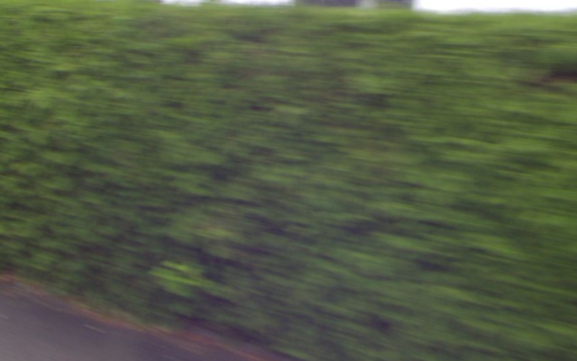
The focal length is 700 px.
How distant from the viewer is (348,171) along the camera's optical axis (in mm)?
3484

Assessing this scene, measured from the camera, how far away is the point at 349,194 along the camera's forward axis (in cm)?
347

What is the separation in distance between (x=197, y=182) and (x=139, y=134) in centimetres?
49

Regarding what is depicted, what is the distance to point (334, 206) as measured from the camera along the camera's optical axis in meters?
3.51

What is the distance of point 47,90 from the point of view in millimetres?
4420

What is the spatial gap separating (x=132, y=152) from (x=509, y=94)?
2125 millimetres

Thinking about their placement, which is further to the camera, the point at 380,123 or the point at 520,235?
the point at 380,123

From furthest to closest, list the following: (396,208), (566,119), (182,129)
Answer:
(182,129) > (396,208) > (566,119)

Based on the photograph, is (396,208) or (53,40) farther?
(53,40)

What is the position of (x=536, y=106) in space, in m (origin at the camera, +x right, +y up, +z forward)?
(1.07, 0.31, 3.07)

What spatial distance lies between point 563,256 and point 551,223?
0.45 ft

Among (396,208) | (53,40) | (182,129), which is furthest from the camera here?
(53,40)

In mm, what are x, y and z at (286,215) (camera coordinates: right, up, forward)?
(-14, -170, 3691)

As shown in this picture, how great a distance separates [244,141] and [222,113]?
0.79 ft

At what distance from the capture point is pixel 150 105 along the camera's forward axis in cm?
399

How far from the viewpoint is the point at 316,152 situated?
3572mm

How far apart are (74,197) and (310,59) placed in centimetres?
185

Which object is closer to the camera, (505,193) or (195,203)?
(505,193)

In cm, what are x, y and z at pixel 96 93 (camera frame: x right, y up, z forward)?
(-118, 51, 421)

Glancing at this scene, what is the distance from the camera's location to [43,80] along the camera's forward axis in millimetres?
4469

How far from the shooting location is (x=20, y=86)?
15.0 feet

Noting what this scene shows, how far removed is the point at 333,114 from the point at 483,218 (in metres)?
0.87

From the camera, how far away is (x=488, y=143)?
3.20 metres
